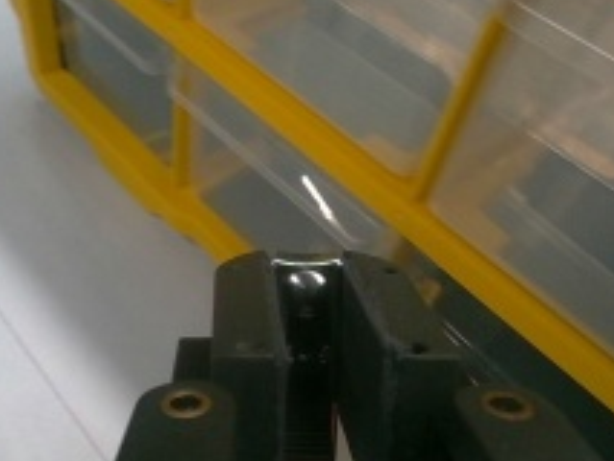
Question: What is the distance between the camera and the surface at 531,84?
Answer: 6.3 inches

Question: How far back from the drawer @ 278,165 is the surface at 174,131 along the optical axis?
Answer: 2.0 inches

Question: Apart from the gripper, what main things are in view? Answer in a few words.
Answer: Yellow-framed unit with clear drawers, pale grey surface

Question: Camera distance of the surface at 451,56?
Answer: 6.9 inches

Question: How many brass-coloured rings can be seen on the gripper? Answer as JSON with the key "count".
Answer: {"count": 2}

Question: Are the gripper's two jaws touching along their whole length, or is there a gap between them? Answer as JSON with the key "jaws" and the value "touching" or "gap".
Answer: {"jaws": "gap"}

